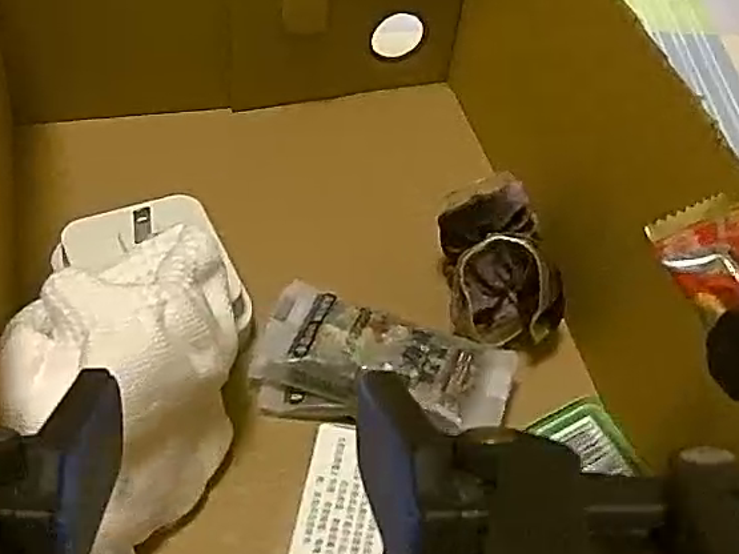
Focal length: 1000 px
- The dark scrunchie wider than 8.8 cm?
- No.
- in the frame, does the white charger sit left or right of the dark scrunchie?
- Left.
